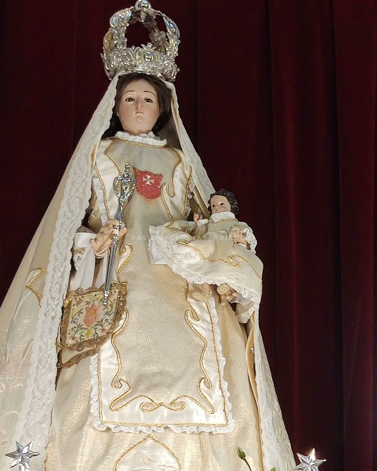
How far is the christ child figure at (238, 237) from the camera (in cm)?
366.5
